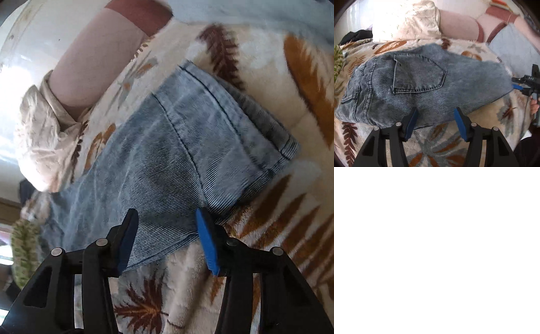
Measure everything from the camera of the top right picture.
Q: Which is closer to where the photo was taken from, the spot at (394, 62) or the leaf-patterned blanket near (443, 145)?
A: The leaf-patterned blanket near (443, 145).
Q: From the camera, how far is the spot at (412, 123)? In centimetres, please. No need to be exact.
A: The spot at (412, 123) sits about 8cm away.
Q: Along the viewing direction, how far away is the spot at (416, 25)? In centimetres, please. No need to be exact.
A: 28cm from the camera.
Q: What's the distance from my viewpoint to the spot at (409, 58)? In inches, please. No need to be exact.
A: Its depth is about 7in.
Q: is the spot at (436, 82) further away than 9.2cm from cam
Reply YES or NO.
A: YES
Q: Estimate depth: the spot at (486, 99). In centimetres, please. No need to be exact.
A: Roughly 16cm from the viewpoint.
